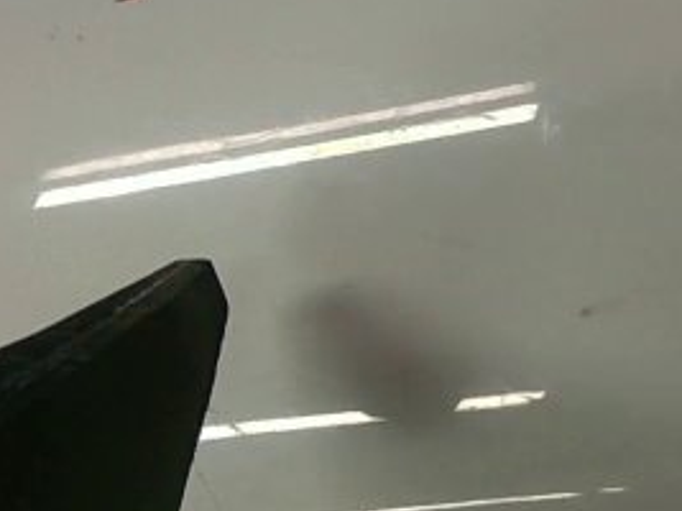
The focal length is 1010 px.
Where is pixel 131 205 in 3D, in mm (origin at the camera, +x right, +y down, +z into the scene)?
(-35, -9, 180)

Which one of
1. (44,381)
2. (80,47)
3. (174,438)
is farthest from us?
(80,47)

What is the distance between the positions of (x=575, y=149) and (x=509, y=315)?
0.027 m

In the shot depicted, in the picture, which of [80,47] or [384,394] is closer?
[384,394]

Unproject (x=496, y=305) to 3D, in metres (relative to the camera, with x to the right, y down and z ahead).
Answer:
(0.023, 0.007, 0.151)

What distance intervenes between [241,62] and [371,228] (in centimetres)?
3.9

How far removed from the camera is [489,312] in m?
0.151

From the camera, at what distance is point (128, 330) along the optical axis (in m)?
0.123

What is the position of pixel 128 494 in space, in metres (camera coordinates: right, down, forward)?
(-0.024, 0.027, 0.124)

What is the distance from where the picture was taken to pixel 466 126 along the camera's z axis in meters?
0.154

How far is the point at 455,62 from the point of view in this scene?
156 millimetres

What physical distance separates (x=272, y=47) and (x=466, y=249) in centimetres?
5.0

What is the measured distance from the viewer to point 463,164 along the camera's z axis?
6.04 inches

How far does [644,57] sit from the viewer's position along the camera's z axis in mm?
142

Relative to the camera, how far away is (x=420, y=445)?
0.159 m

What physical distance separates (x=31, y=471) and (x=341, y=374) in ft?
0.222

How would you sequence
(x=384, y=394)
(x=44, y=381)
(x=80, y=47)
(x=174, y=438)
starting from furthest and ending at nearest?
(x=80, y=47)
(x=384, y=394)
(x=174, y=438)
(x=44, y=381)

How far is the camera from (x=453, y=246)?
0.154 metres

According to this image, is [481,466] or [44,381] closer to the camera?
[44,381]

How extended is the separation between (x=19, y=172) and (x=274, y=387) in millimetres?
63

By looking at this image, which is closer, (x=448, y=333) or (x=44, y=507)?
(x=44, y=507)

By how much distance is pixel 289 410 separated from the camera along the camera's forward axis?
0.168 m
